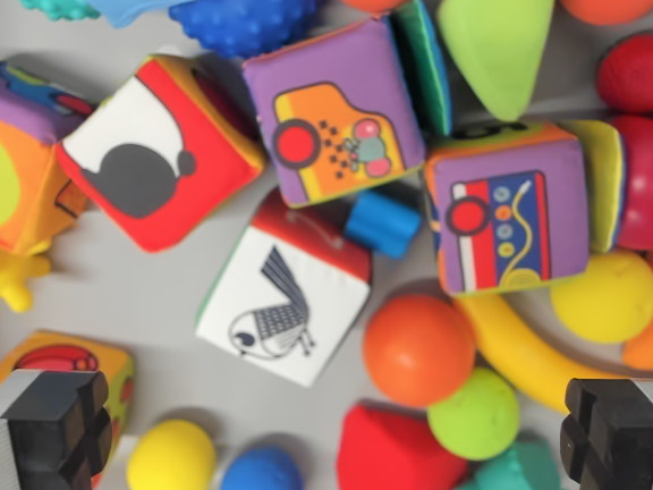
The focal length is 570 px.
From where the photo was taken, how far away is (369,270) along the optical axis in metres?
0.343

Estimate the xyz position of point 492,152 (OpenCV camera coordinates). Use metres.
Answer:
(0.087, -0.049, 0.300)

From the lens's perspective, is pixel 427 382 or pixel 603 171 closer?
pixel 603 171

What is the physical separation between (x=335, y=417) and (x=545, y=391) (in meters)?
0.156

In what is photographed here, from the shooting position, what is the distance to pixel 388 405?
0.432 m

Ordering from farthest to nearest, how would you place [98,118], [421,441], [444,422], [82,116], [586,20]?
[421,441], [444,422], [82,116], [586,20], [98,118]

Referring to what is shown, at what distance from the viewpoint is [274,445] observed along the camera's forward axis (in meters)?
0.453

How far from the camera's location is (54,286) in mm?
421

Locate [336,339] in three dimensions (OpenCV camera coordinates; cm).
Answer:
(0.6, 5.5, 33.5)

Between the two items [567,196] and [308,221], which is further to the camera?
[308,221]

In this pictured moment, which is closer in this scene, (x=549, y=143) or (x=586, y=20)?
(x=549, y=143)

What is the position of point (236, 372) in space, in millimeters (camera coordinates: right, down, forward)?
(-67, 96, 434)

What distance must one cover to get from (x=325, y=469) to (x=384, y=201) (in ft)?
0.760

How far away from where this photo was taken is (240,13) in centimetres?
28.3

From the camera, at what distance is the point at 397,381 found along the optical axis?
0.355 meters

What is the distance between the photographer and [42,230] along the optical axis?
34.4cm

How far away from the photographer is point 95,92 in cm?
37.4

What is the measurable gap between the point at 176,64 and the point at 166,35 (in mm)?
62

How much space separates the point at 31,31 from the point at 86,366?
8.72 inches

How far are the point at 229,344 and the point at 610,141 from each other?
245mm

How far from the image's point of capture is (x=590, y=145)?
0.332 metres

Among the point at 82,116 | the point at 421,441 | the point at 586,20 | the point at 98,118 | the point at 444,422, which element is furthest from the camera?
the point at 421,441

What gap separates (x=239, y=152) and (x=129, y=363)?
21.0 centimetres
